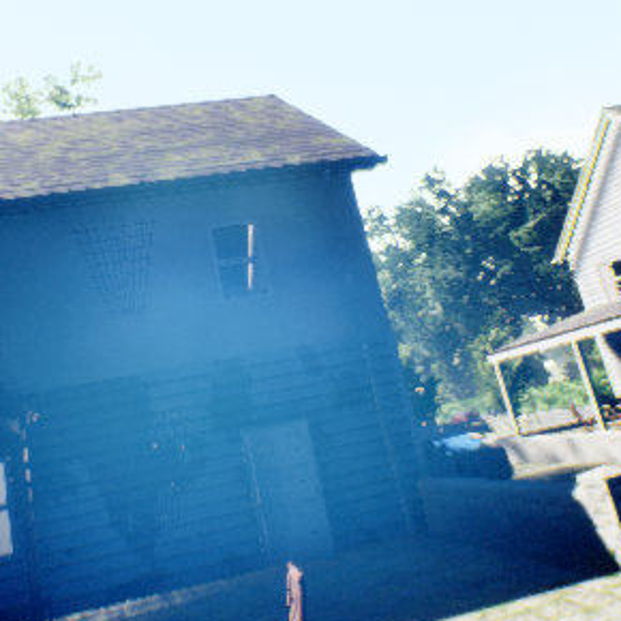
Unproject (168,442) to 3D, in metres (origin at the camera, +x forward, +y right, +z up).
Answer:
(11.84, -2.51, -2.23)

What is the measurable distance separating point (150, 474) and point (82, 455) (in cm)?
120

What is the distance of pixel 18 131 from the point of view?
1627 centimetres

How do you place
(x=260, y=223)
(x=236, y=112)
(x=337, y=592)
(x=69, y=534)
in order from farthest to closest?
(x=236, y=112)
(x=260, y=223)
(x=69, y=534)
(x=337, y=592)

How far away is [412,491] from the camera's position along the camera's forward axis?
12.9m

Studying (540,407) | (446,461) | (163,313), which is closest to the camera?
(163,313)

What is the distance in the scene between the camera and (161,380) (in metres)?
12.0

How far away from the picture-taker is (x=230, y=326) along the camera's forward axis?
12.6m

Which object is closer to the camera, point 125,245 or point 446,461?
point 125,245

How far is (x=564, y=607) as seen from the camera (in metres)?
7.25

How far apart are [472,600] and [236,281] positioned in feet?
53.1

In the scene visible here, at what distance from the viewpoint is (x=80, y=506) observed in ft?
36.9

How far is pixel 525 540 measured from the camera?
32.6ft

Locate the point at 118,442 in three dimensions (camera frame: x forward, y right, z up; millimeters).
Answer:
(11608, -3316, -2210)

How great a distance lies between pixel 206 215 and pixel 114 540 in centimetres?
591

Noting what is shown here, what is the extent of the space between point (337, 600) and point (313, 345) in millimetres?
4929

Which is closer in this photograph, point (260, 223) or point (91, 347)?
point (91, 347)

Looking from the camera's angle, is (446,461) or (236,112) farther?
(446,461)

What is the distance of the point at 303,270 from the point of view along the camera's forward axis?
13171mm

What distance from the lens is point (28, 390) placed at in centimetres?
1136

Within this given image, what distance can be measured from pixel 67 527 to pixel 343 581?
4.54m

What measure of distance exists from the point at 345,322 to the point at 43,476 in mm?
5986

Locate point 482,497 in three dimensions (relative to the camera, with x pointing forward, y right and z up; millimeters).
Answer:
(10788, 2421, -2676)
